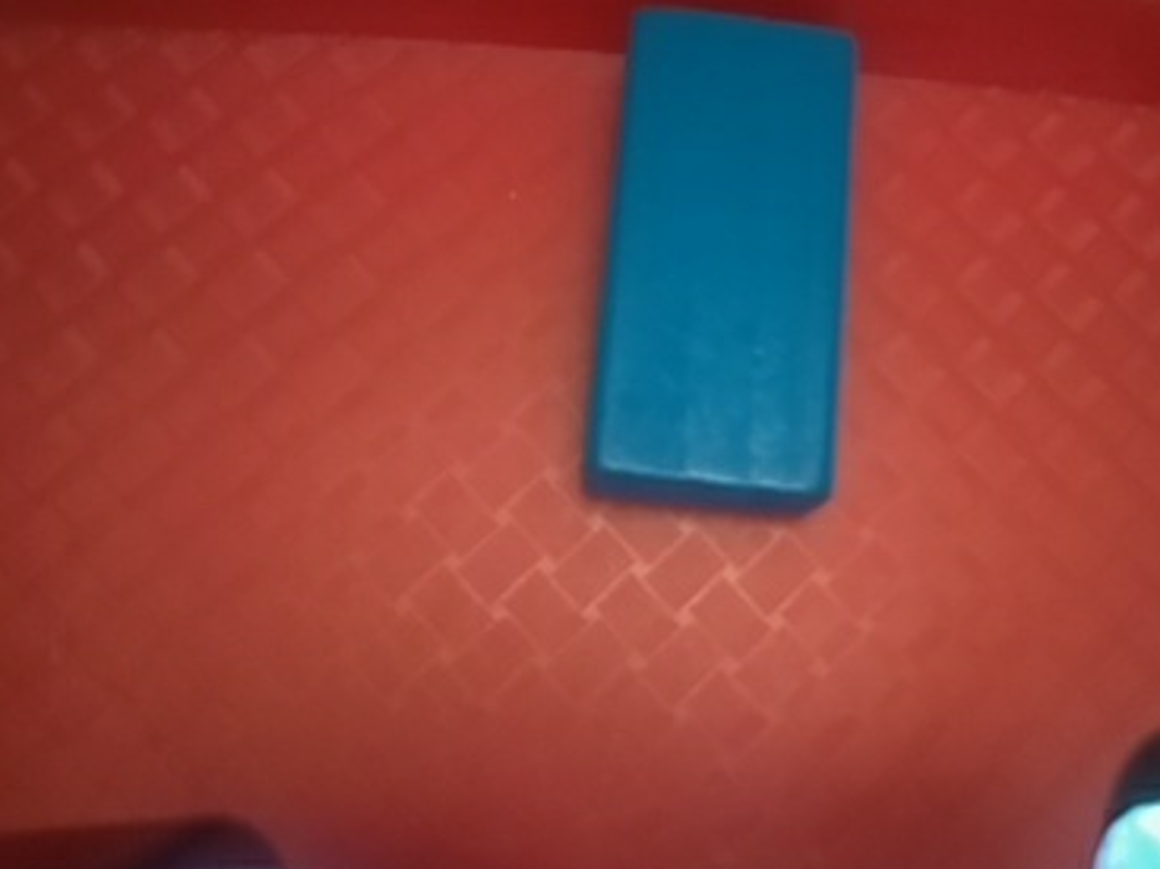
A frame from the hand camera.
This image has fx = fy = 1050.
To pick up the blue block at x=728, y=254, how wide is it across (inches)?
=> 1.2
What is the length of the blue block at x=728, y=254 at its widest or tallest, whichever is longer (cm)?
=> 6.4
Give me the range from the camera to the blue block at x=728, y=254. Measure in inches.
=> 5.0
